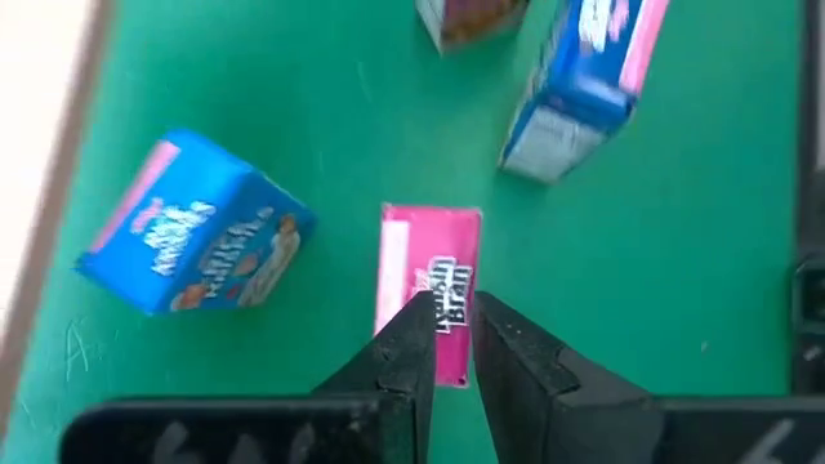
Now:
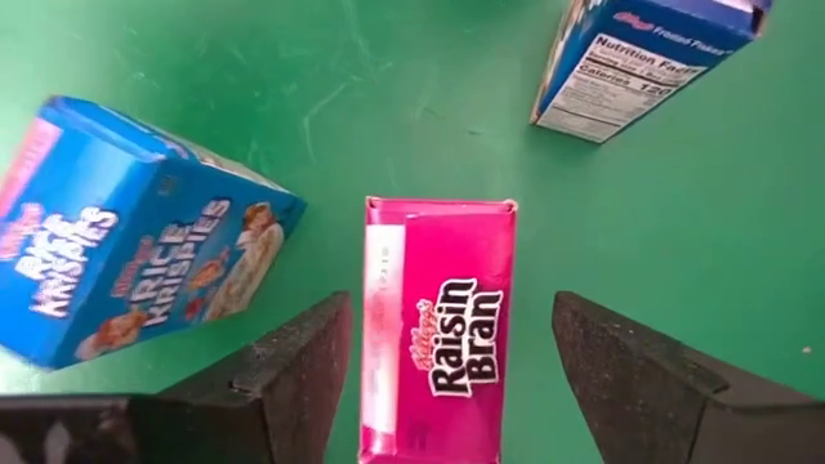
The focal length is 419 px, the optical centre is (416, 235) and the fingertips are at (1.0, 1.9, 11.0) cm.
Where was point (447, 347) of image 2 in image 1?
[434, 300]
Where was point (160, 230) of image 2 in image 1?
[231, 223]
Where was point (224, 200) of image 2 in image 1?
[271, 207]
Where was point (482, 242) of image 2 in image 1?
[459, 235]
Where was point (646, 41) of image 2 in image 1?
[567, 115]
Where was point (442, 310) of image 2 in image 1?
[431, 276]
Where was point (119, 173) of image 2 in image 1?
[219, 179]
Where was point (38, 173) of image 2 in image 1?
[161, 177]
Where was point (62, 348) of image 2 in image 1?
[164, 298]
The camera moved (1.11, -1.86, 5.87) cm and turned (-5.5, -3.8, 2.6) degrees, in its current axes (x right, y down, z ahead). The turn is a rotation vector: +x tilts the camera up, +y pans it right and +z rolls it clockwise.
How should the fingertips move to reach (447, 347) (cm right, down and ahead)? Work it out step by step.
In image 1: (434, 300)
Lens distortion: small
With the camera's turn undone = (434, 300) rotated by (5.5, 3.8, -2.6) degrees = (464, 258)
Parallax in y = 258 − 347 = -89 px
Pixels from centre = 258 − 235 = 23 px
Depth = (focal length × move down − pixels from centre × move ahead) / parallax = (419 × (-1.86) − 23 × 5.87) / (-89) = (-779.34 − 135.01) / (-89) = -914.35 / (-89) = 10.3 cm
Right of the camera = (x − centre x) × depth / focal length = (447 − 416) × 10.3 / 419 = 0.8 cm
Down from the camera = (y − centre y) × depth / focal length = (347 − 235) × 10.3 / 419 = 2.8 cm
From the fingertips = (right, down, depth) − fingertips = (0.8, 2.8, 10.3) − (1.0, 1.9, 11.0) = (-0.2, 0.9, -0.7) cm
If I closed now, would that point be between the fingertips? yes
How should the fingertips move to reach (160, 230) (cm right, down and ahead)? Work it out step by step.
In image 1: (231, 223)
Lens distortion: small
With the camera's turn undone = (231, 223) rotated by (5.5, 3.8, -2.6) degrees = (261, 191)
Parallax in x = 261 − 160 = 101 px
Pixels from centre = 261 − 416 = -155 px
Depth = (focal length × move right − pixels from centre × move ahead) / parallax = (419 × 1.11 − (-155) × 5.87) / 101 = (465.09 − (-909.85)) / 101 = 1374.94 / 101 = 13.6 cm
Right of the camera = (x − centre x) × depth / focal length = (160 − 416) × 13.6 / 419 = -8.3 cm
Down from the camera = (y − centre y) × depth / focal length = (230 − 235) × 13.6 / 419 = -0.2 cm
From the fingertips = (right, down, depth) − fingertips = (-8.3, -0.2, 13.6) − (1.0, 1.9, 11.0) = (-9.3, -2.1, 2.6) cm
If I closed now, would that point be between the fingertips? no
